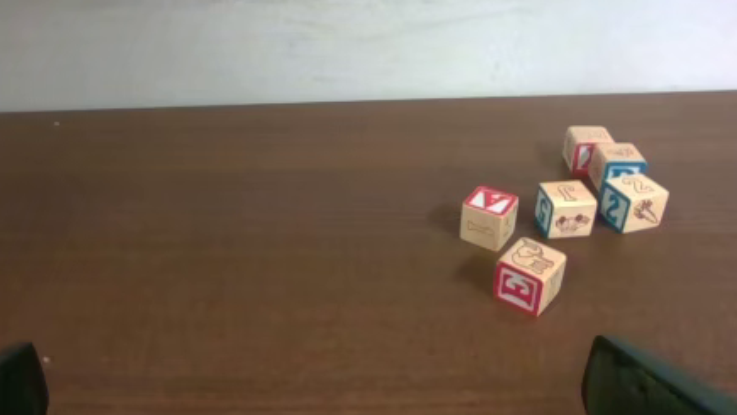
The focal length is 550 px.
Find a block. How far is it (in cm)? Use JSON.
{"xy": [529, 273], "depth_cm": 31.8}
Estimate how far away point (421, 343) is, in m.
0.318
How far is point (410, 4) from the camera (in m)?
0.578
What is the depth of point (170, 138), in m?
0.576
